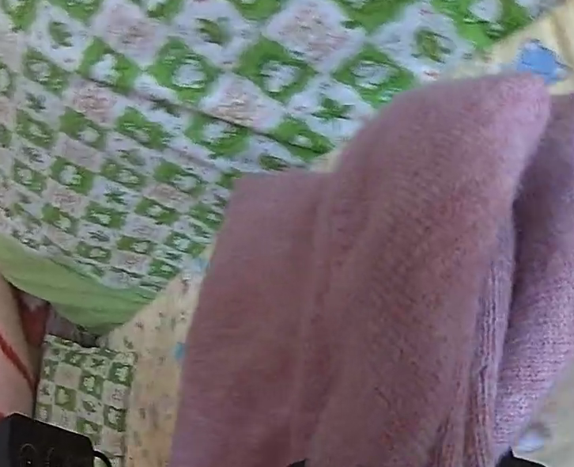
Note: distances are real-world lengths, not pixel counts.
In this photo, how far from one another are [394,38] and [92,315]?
67.8 cm

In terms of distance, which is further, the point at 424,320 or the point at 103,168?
the point at 103,168

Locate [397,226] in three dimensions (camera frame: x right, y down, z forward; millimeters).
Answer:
(21, -1, 92)

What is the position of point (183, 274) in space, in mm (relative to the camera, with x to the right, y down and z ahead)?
(-115, 42, 532)

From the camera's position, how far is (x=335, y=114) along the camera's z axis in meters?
0.306

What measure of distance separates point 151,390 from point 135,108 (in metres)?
0.360

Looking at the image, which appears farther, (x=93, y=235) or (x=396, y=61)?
(x=93, y=235)

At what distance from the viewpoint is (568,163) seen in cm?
9.6

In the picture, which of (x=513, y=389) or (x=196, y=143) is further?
(x=196, y=143)

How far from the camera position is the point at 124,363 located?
70.5cm

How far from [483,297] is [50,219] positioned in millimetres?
503

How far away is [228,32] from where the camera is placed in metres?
0.267

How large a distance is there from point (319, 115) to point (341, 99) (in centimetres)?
2.2

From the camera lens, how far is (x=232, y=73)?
293mm

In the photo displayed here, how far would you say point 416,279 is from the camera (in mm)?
86

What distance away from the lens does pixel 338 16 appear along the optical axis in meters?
0.242

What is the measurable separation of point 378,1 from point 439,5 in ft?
0.102

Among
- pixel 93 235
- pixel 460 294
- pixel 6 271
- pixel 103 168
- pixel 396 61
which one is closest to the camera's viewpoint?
pixel 460 294

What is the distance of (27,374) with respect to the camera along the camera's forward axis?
0.712 m

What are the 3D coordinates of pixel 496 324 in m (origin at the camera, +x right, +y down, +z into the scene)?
(0.039, 0.017, 0.084)

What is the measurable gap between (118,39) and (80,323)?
2.086ft

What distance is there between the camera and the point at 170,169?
1.297 feet

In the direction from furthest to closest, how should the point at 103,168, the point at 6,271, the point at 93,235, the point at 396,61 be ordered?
the point at 6,271 → the point at 93,235 → the point at 103,168 → the point at 396,61
